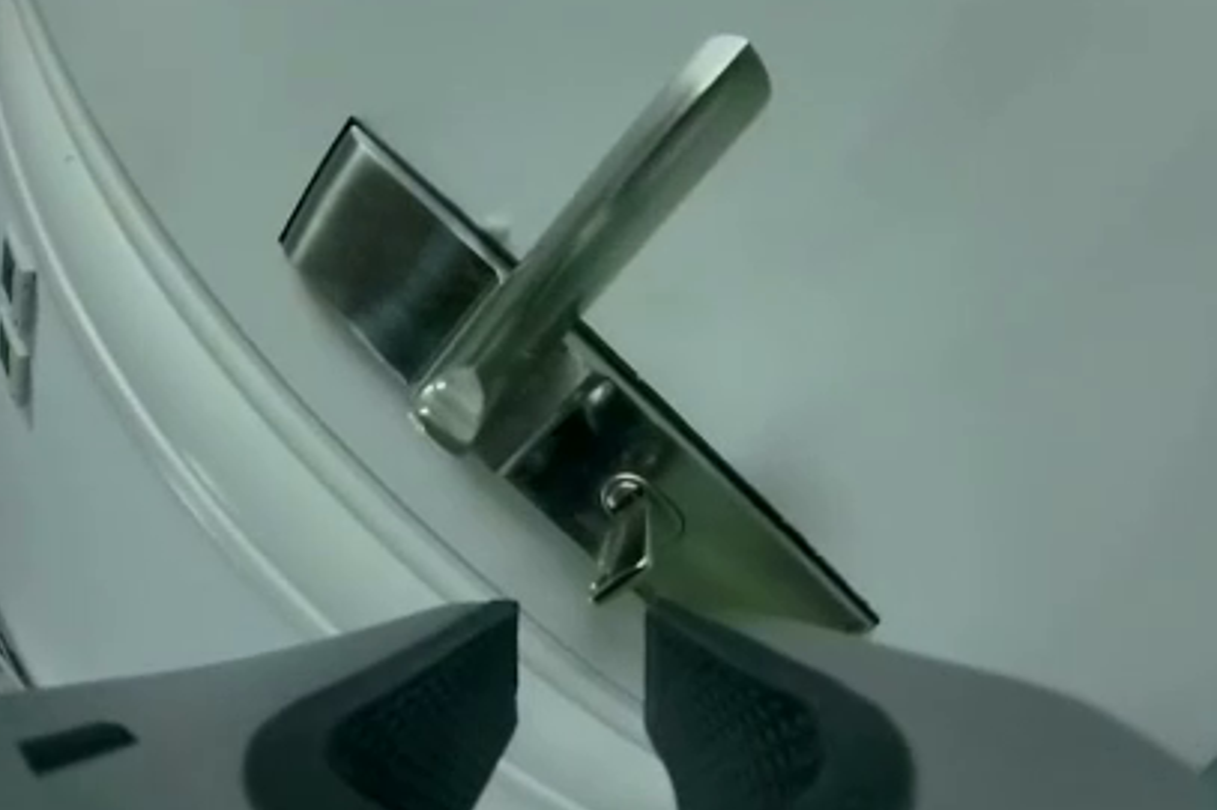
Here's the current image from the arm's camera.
<question>0.3 inches wide hole, the lever handle @ (704, 109) pass or not</question>
<answer>no</answer>
